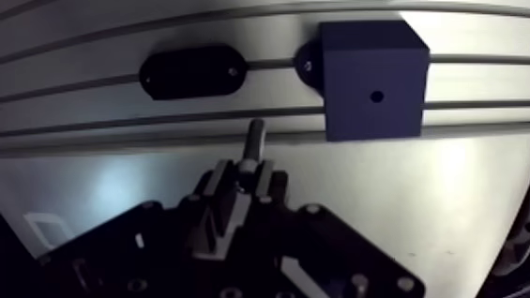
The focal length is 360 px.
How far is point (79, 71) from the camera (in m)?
0.311
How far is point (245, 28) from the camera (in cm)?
29.6
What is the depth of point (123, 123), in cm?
34.9
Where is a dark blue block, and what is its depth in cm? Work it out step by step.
Location: (375, 52)
Edges: (325, 82), (426, 76)
Size in pixels = √((426 − 325)² + (82 − 76)²) = 101 px
True size ≈ 7.3 cm
Depth = focal length × true size ÷ size in pixels = 360 × 7.3 ÷ 101 = 26.0 cm
